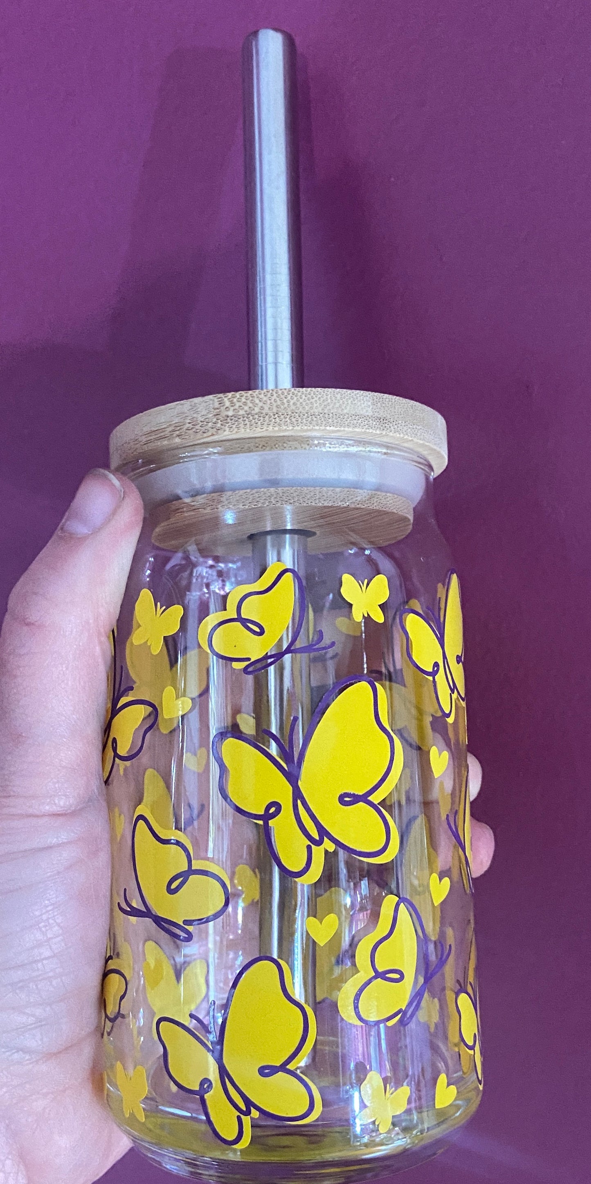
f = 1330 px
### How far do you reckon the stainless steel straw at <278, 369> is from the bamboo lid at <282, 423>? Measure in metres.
0.037 metres

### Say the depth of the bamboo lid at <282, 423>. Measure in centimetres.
25.5 centimetres

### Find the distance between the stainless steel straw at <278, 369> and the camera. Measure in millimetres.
289 millimetres

